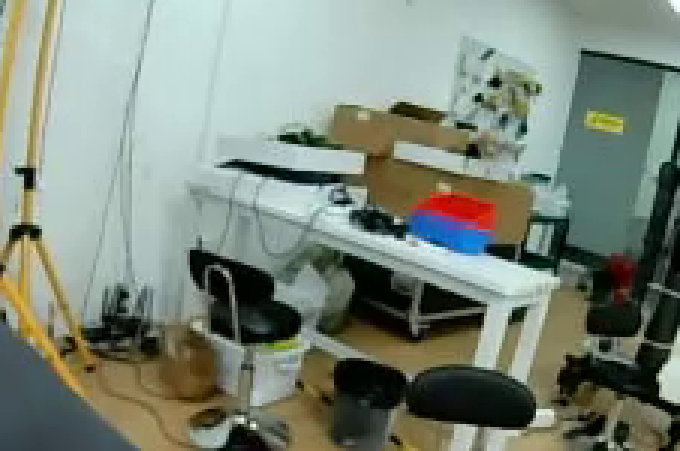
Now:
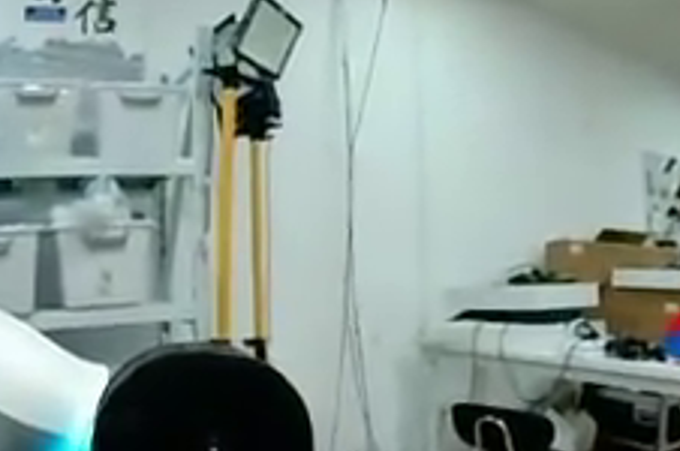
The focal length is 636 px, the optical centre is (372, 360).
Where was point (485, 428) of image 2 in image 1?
[213, 275]
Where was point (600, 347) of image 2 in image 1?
[346, 215]
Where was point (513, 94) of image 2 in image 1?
out of view
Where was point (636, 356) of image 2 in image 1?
[377, 229]
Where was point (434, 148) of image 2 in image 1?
[241, 0]
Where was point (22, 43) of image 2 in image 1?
out of view
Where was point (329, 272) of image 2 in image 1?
[112, 107]
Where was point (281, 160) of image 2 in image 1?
out of view
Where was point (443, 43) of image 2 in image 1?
out of view
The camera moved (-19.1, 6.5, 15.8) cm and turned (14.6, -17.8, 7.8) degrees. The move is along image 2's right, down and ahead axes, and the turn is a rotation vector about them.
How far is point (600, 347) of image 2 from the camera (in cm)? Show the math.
Match in image 1: (346, 215)
Lens distortion: too large to triangulate
Depth by eye ≈ 205.0 cm
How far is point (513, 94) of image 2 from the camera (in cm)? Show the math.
Match in image 1: out of view, so can't triangulate
Depth by eye ≈ 299.6 cm
